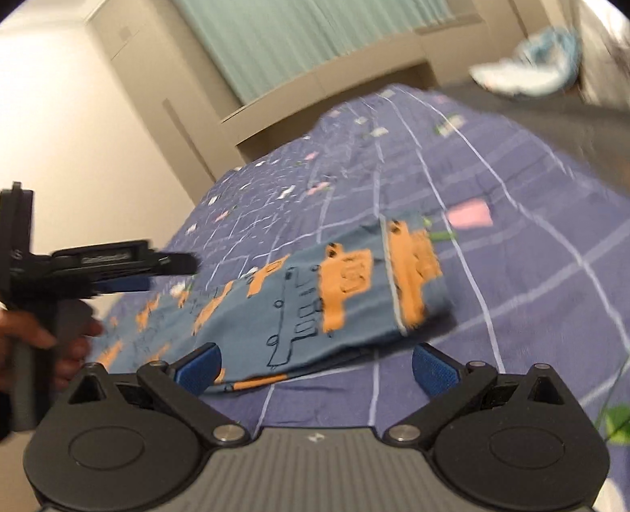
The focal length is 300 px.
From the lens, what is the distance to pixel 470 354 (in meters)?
0.127

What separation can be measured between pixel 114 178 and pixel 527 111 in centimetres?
198.4

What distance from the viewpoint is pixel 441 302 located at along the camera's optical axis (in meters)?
0.154

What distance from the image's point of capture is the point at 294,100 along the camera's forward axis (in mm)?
1641

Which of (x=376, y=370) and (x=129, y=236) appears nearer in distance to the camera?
(x=376, y=370)

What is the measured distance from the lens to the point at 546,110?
1.369 feet

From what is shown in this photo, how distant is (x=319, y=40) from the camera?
175.7 centimetres

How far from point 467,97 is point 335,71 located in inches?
40.81

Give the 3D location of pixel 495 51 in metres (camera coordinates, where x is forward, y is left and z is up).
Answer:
(1.226, -1.053, 1.237)

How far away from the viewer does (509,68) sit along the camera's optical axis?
2.292 ft

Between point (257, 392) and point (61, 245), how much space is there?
1.543 m

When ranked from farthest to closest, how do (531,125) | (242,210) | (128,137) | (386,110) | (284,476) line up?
(128,137)
(386,110)
(242,210)
(531,125)
(284,476)

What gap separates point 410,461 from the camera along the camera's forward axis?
0.142ft

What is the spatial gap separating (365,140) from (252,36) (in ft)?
6.389

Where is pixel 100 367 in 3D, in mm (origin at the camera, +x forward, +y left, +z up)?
(72, 68, -34)

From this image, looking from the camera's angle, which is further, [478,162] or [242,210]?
[242,210]

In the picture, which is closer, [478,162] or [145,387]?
[145,387]

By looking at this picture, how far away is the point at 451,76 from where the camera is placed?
1.393 metres

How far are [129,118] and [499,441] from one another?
94.13 inches

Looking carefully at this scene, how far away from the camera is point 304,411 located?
0.148 m

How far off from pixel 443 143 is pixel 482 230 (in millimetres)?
212

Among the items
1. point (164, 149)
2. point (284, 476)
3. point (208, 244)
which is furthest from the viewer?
point (164, 149)

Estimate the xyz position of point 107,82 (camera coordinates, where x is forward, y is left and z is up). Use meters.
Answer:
(1.538, 1.512, 1.308)
